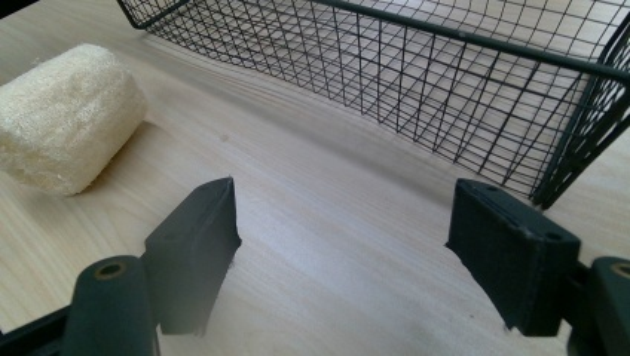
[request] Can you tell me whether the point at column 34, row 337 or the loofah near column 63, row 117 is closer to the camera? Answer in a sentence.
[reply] In this photo, of the point at column 34, row 337 and the loofah near column 63, row 117, the one closer to the camera is the point at column 34, row 337.
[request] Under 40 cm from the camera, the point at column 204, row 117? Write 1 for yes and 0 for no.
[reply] 1
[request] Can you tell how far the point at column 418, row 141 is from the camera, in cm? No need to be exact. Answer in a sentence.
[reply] Looking through the camera, the point at column 418, row 141 is about 19 cm away.
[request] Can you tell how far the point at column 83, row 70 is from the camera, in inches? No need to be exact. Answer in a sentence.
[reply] In camera coordinates, the point at column 83, row 70 has a depth of 7 in.
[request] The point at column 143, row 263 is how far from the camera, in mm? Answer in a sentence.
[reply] From where the picture was taken, the point at column 143, row 263 is about 66 mm away.
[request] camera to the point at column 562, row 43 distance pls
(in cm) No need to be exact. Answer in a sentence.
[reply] Relative to the camera, the point at column 562, row 43 sits at a depth of 23 cm.
